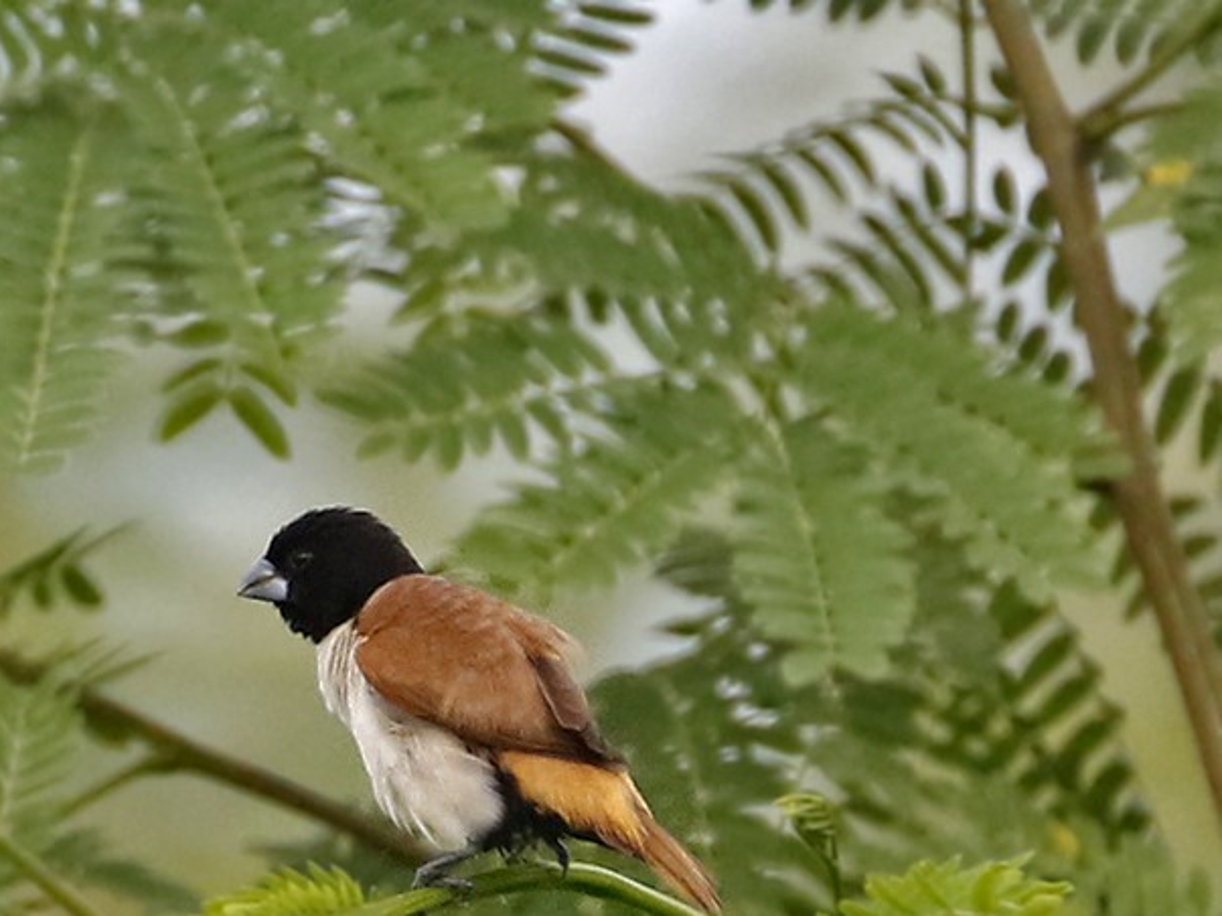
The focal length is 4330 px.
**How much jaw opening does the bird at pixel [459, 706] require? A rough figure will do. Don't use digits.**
four centimetres

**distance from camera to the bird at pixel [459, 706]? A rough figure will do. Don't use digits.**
seventy-five centimetres

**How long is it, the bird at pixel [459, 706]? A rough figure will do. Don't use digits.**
ten centimetres

